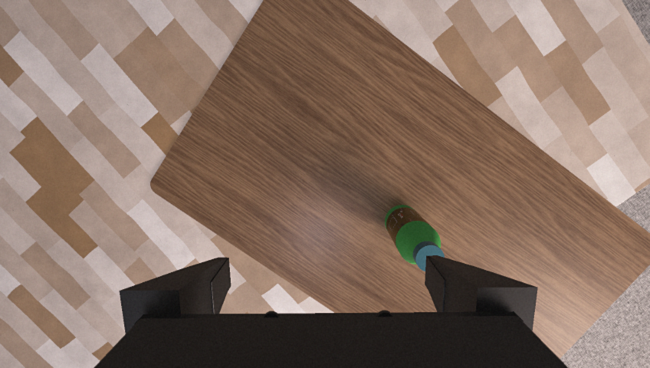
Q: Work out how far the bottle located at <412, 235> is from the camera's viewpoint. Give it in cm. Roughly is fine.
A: That's 36 cm.
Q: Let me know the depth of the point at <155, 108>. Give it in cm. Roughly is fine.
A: Depth: 45 cm.
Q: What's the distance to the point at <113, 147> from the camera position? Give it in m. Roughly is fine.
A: Its depth is about 0.46 m.
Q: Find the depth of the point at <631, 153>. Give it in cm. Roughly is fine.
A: Roughly 45 cm from the viewpoint.
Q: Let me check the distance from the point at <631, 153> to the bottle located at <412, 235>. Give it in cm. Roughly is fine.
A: I'd say 36 cm.
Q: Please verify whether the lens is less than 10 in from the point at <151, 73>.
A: No.
